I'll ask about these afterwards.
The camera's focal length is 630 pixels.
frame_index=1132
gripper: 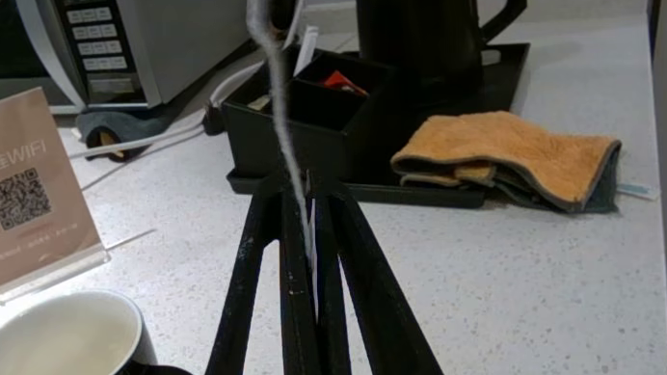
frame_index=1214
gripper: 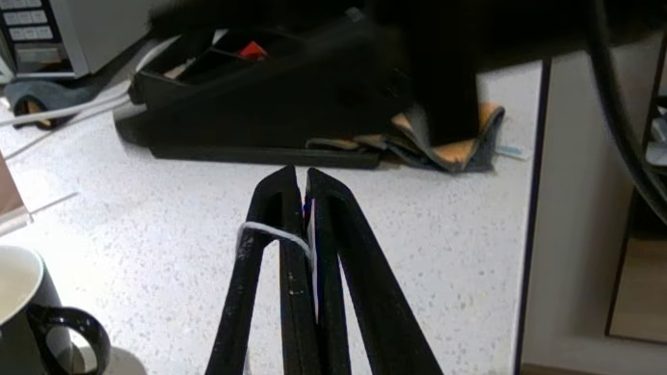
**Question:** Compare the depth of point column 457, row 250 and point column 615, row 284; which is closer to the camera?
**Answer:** point column 457, row 250

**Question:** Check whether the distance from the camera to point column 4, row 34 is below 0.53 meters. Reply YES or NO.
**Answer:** NO

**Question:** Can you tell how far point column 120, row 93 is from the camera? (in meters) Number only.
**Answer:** 0.779

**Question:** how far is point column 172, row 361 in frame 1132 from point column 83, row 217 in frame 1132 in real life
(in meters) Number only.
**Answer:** 0.184

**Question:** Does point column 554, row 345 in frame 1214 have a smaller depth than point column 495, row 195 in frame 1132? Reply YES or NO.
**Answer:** NO

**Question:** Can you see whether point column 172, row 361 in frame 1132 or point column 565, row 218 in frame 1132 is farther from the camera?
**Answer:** point column 565, row 218 in frame 1132

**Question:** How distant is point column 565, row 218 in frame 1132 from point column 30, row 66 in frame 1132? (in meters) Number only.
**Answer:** 0.668

